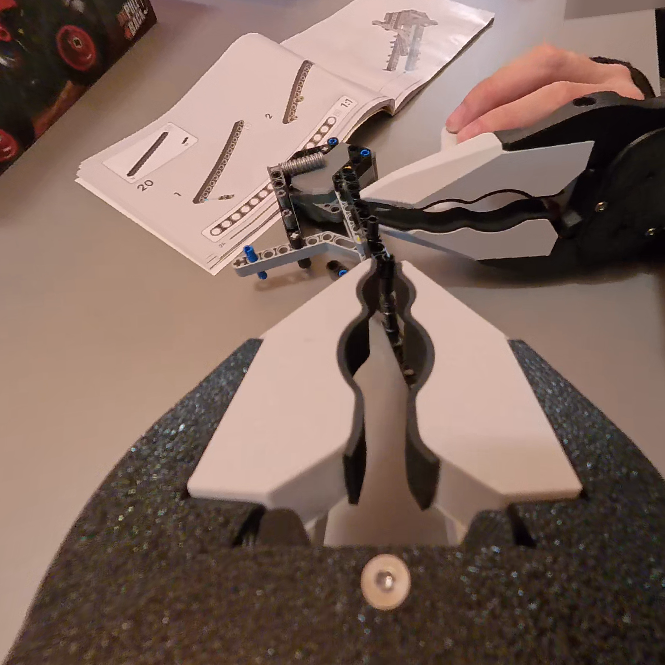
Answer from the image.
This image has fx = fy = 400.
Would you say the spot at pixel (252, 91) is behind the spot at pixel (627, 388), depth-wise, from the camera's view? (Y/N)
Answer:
Y.
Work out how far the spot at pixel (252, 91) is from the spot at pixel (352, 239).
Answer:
Looks like 0.178 metres.
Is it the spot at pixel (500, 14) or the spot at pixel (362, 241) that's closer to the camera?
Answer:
The spot at pixel (362, 241), it seems.
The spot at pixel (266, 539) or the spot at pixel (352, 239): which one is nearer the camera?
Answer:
The spot at pixel (266, 539) is nearer.
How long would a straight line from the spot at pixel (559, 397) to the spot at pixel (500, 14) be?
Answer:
It's about 0.469 metres.
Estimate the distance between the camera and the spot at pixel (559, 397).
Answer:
Maybe 0.076 metres.
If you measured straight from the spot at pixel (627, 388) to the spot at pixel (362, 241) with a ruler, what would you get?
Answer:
Best guess: 0.161 metres.
